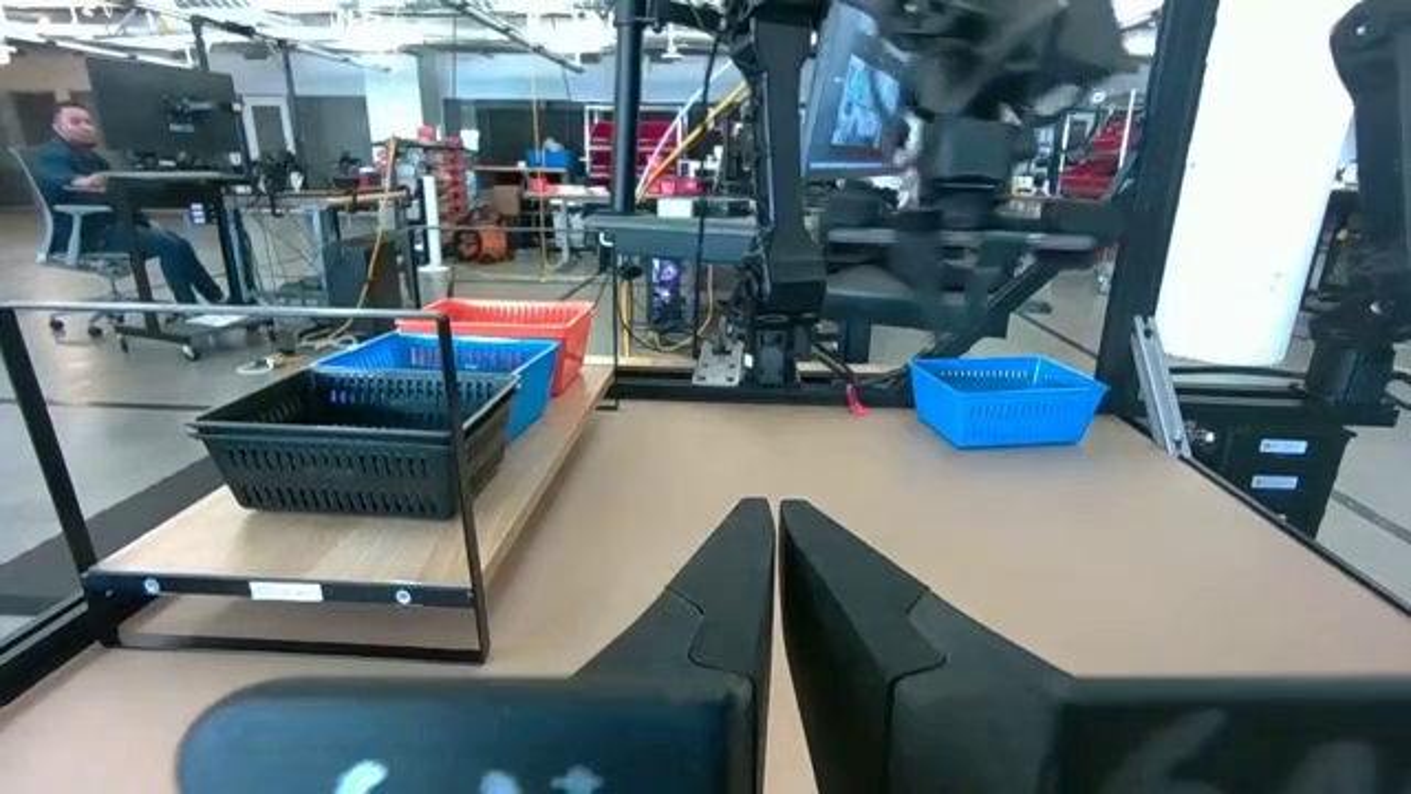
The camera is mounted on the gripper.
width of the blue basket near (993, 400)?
169 millimeters
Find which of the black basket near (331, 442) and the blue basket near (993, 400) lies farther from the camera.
The blue basket
